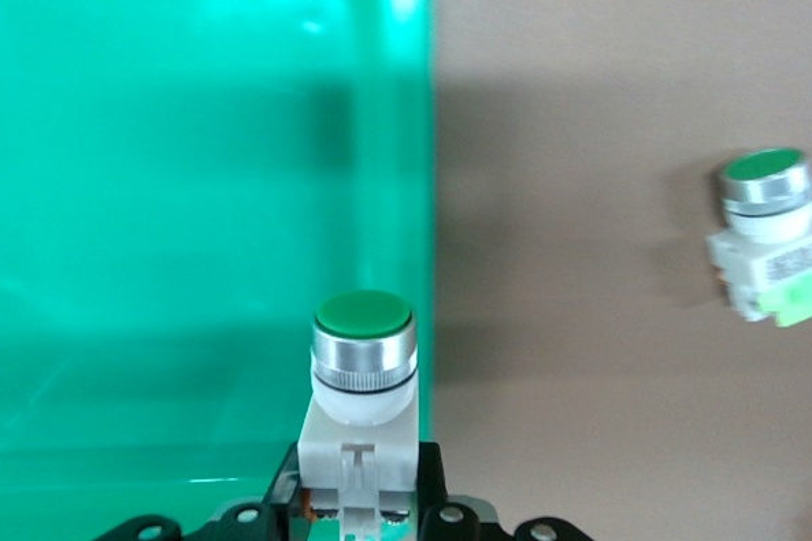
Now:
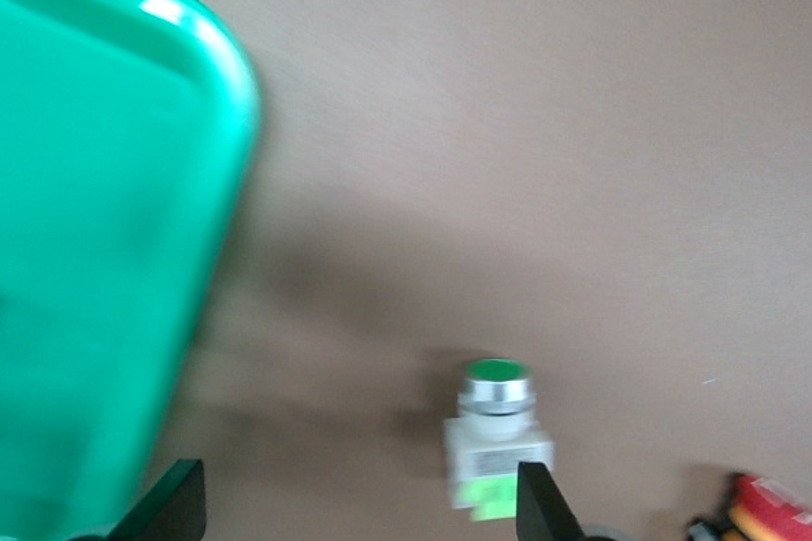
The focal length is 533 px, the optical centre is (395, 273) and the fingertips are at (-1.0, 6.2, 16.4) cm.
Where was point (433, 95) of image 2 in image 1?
out of view
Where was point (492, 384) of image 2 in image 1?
[768, 180]
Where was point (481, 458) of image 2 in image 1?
[777, 262]
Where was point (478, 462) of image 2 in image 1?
[774, 267]
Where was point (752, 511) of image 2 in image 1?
out of view
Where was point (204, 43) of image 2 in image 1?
out of view
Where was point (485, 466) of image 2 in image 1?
[784, 269]
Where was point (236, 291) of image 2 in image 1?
[443, 178]
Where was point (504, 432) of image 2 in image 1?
[797, 227]
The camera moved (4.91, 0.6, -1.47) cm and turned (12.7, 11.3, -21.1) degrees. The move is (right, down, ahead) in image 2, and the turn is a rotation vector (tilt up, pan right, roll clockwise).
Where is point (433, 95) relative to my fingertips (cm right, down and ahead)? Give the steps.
Match in image 1: out of view, so can't triangulate
Depth by eye ≈ 21.4 cm
Right of the camera = (x − centre x) × depth / focal length = (433 − 395) × 21.4 / 533 = 1.5 cm
Down from the camera = (y − centre y) × depth / focal length = (95 − 273) × 21.4 / 533 = -7.1 cm
Offset = (right, down, depth) − fingertips = (1.5, -7.1, 21.4) − (-1.0, 6.2, 16.4) = (2.5, -13.3, 5.0) cm
Between the fingers? no
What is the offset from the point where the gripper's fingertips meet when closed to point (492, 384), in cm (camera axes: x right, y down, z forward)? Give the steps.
Match in image 1: (768, 180)
Lens distortion: small
Without the rotation = (768, 180) rotated by (-12.7, -11.3, 21.1) degrees = (621, 409)
Shift in x = 621 − 492 = 129 px
Pixels from centre = 621 − 395 = 226 px
Depth = (focal length × move right − pixels from centre × move ahead) / shift = (533 × 4.91 − 226 × (-1.47)) / 129 = (2617.03 − (-332.22)) / 129 = 2949.25 / 129 = 22.9 cm
Right of the camera = (x − centre x) × depth / focal length = (492 − 395) × 22.9 / 533 = 4.2 cm
Down from the camera = (y − centre y) × depth / focal length = (384 − 273) × 22.9 / 533 = 4.8 cm
Offset = (right, down, depth) − fingertips = (4.2, 4.8, 22.9) − (-1.0, 6.2, 16.4) = (5.2, -1.4, 6.5) cm
Between the fingers? no
